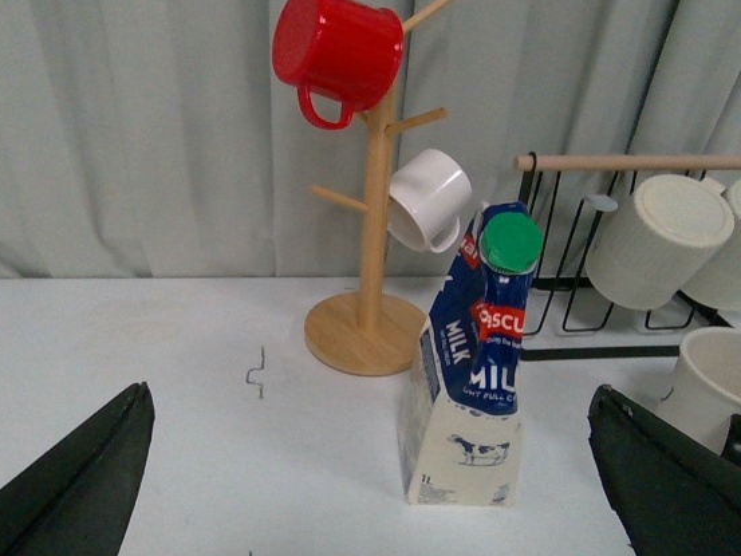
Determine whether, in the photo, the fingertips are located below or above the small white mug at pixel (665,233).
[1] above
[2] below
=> 2
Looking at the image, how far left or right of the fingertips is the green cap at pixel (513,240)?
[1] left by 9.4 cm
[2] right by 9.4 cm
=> 2
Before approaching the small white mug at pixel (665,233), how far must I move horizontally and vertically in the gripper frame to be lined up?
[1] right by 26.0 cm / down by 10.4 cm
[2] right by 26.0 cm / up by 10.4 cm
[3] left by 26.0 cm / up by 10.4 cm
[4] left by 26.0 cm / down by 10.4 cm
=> 1
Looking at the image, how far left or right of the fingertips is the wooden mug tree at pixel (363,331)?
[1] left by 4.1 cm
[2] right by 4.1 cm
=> 2
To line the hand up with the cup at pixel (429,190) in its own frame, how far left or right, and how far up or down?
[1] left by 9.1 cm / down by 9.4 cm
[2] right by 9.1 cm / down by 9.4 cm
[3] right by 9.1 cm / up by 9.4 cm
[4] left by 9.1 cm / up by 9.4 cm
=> 2
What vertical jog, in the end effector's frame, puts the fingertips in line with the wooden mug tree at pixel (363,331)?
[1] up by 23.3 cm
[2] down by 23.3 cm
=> 2
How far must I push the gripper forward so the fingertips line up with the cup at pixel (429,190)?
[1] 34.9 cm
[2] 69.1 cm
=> 1
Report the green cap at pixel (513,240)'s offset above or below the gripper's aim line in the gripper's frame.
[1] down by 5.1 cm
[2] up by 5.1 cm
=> 1
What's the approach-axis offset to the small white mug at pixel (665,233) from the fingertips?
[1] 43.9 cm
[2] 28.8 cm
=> 2
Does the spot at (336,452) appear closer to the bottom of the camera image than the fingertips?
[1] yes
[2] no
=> 1
